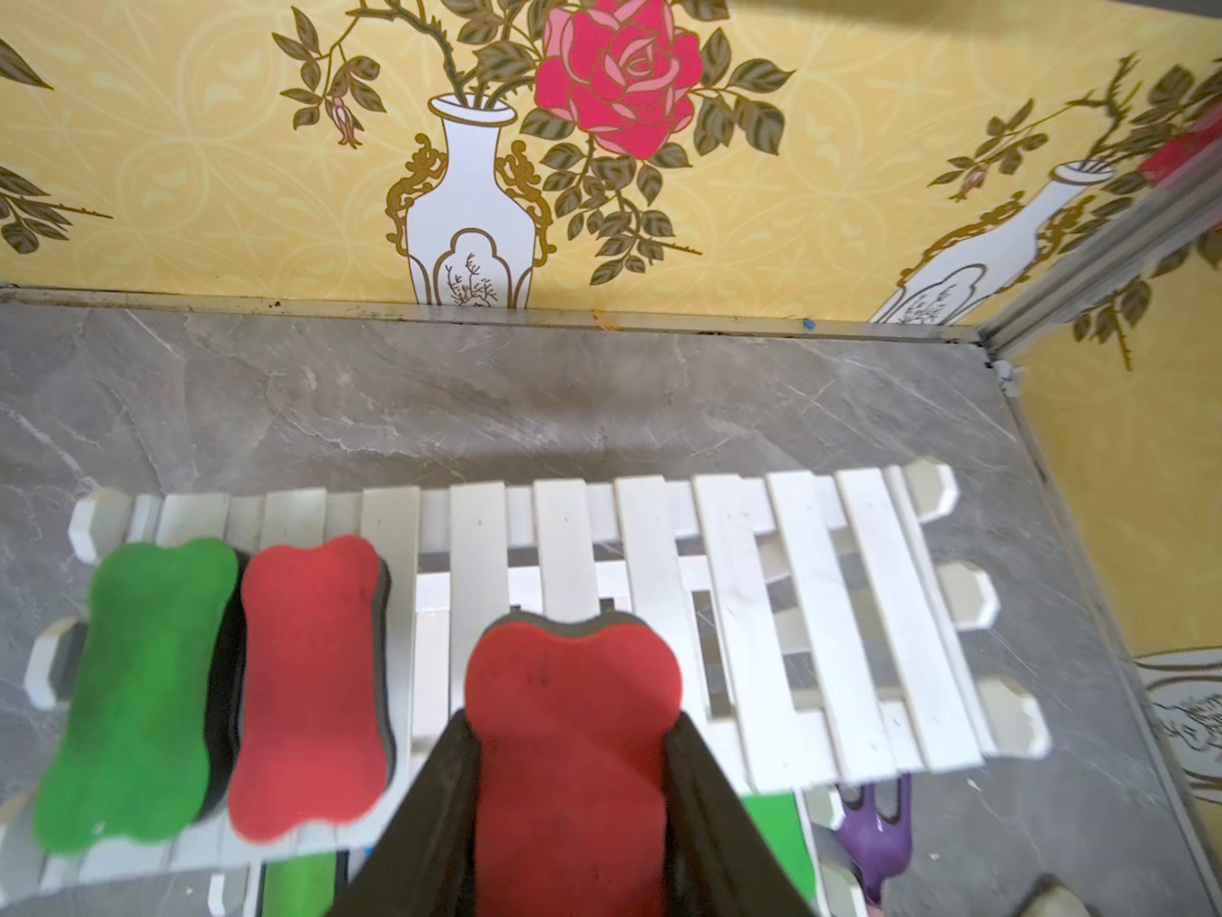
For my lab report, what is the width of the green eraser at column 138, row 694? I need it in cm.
4.0 centimeters.
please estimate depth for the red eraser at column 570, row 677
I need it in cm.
8.5 centimeters.
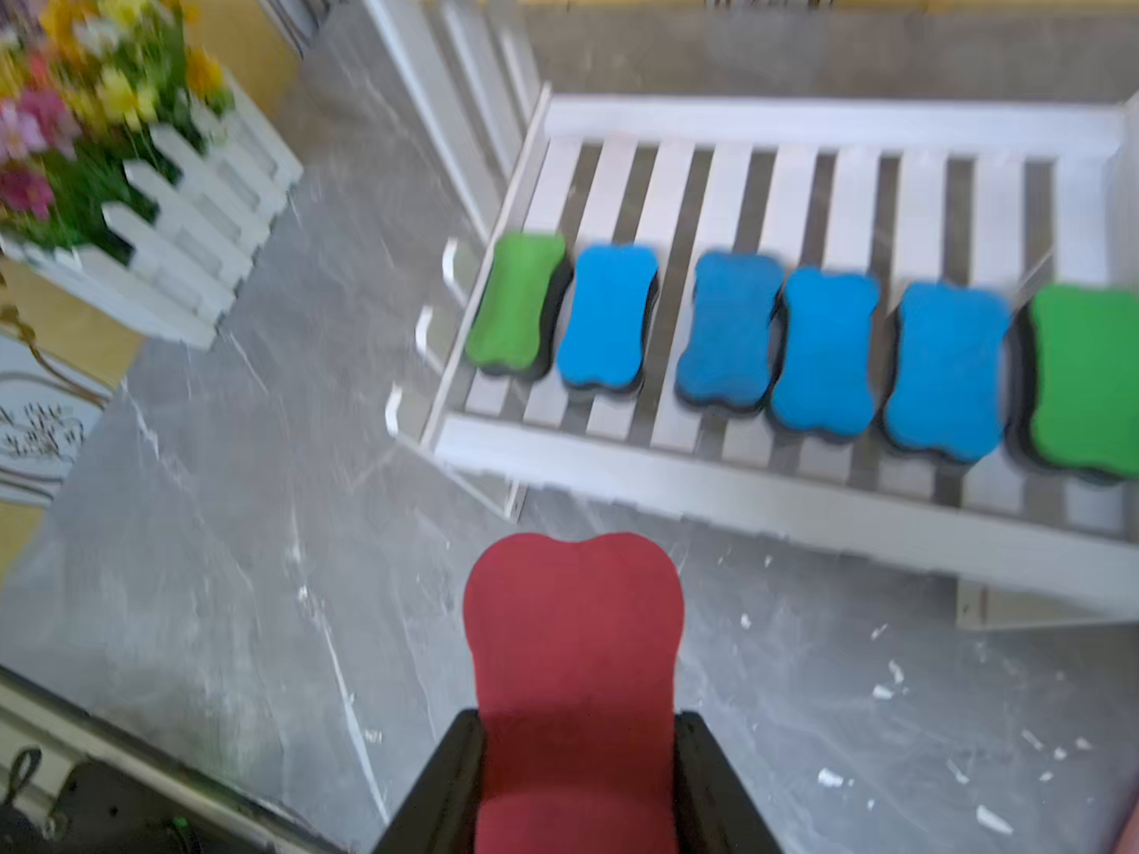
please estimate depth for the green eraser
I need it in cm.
24.9 centimeters.
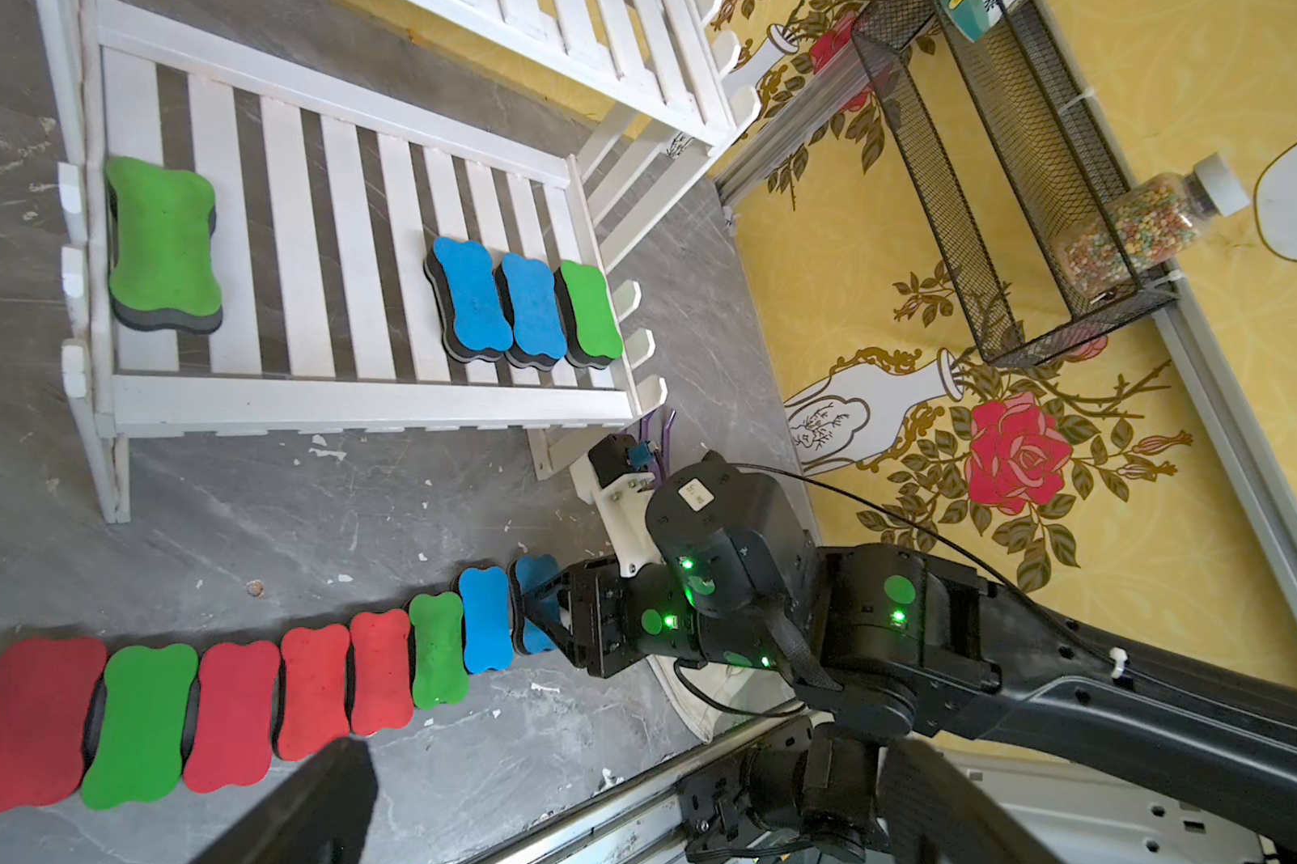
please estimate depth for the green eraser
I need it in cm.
23.5 centimeters.
